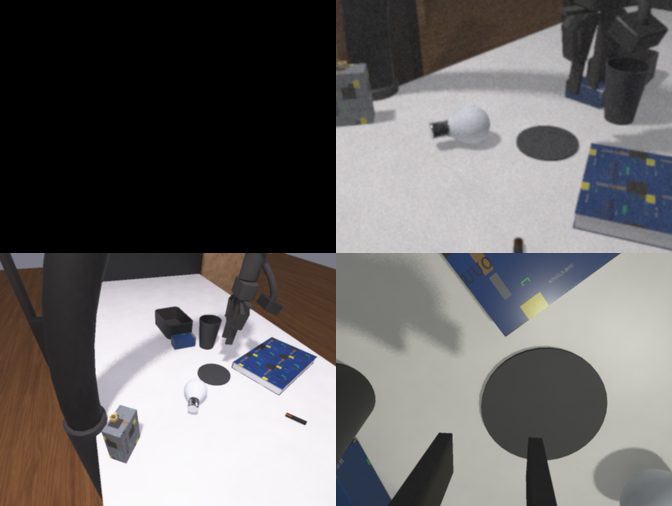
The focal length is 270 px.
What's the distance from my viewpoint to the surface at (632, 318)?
17.7 centimetres
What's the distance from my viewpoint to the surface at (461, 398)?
20.6 centimetres
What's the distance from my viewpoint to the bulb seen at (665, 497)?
18.3 centimetres
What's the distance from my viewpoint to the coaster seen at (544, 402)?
20.0 centimetres
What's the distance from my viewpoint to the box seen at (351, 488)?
20.5 centimetres
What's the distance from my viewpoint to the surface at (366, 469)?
22.4 centimetres
